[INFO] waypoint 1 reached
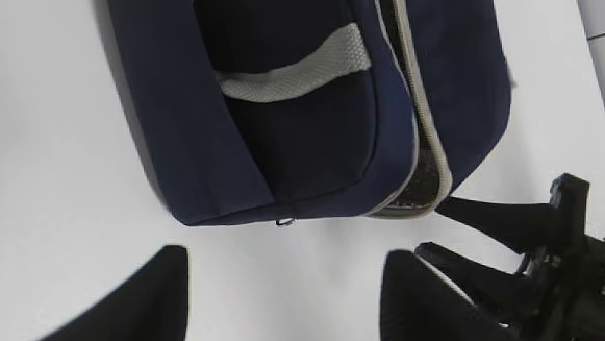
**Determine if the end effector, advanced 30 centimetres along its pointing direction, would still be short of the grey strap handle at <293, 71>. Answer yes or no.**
no

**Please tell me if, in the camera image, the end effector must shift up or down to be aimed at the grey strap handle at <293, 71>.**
up

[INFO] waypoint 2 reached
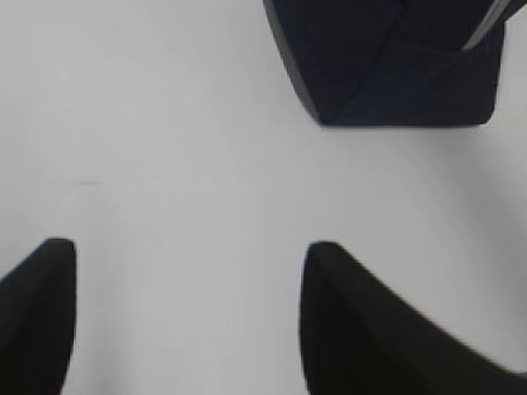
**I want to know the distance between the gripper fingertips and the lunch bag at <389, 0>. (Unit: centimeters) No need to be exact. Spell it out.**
thirty-two centimetres

